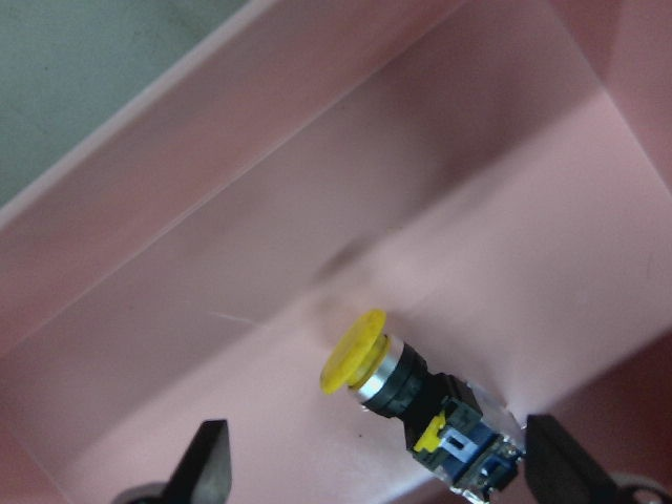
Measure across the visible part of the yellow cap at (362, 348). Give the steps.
True size ≈ 3.5 cm
Endpoints: (333, 392), (385, 314)
Apparent size = √((385 - 333)² + (392 - 314)²) = 94 px
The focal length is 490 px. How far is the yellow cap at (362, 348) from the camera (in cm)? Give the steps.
Depth = focal length · true size / apparent size = 490 · 3.5 / 94 = 18.2 cm
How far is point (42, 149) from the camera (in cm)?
21.3
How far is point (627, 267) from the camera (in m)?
0.20
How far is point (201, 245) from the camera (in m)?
0.21
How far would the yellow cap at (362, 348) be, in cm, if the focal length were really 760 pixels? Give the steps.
Depth = focal length · true size / apparent size = 760 · 3.5 / 94 = 28.3 cm
